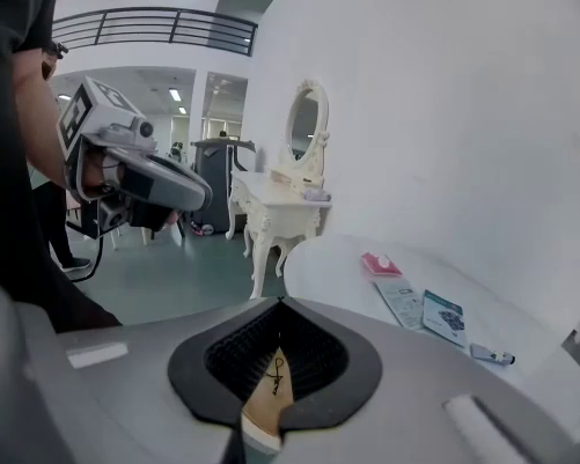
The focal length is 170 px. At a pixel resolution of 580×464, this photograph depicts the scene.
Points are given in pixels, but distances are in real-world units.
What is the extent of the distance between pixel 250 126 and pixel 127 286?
2572mm

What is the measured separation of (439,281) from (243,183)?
48.51 inches

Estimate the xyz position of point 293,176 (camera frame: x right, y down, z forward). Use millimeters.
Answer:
(25, -386, 1174)

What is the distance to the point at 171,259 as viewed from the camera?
4.724 feet

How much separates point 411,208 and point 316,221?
1.823 feet

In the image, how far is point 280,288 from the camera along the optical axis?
1391mm

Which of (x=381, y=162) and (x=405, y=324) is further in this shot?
(x=381, y=162)

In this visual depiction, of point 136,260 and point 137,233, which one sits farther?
point 137,233

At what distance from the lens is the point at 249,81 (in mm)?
2455

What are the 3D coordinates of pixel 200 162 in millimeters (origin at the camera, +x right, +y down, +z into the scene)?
(-926, -713, 1606)

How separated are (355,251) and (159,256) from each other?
1716 millimetres

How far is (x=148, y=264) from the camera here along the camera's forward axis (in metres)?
1.30

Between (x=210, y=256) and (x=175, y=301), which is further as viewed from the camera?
(x=210, y=256)

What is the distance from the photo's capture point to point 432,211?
0.57m

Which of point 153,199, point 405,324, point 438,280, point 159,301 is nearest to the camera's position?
point 153,199

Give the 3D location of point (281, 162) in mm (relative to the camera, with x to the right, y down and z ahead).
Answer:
(-72, -631, 1511)

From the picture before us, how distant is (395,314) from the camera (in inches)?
12.32

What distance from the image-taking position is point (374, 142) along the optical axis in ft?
2.46

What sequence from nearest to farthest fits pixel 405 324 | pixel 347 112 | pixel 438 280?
pixel 405 324 < pixel 438 280 < pixel 347 112

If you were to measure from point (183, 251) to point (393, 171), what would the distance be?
5.969 ft

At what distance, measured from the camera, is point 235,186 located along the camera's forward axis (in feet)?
4.81

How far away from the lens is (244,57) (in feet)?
7.44

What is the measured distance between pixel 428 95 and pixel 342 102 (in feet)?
1.75
